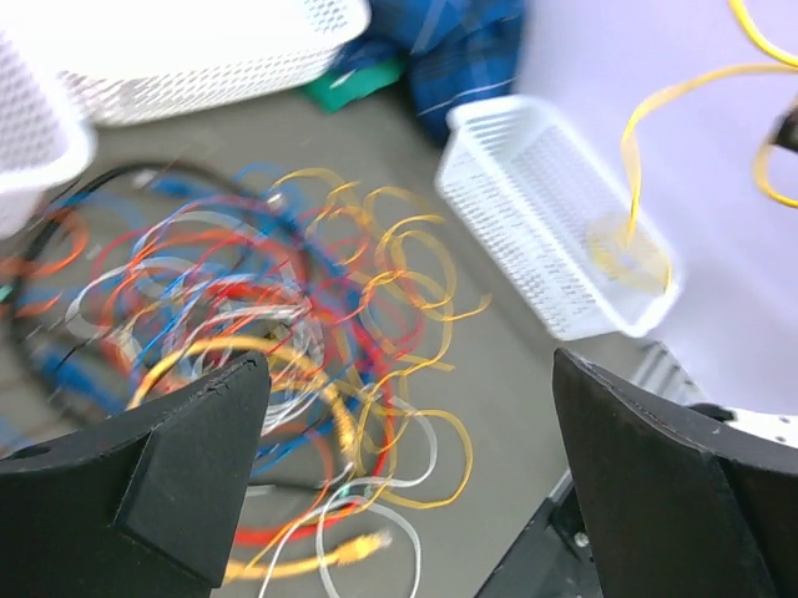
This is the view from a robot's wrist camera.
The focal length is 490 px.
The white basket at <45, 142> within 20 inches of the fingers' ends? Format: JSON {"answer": true}
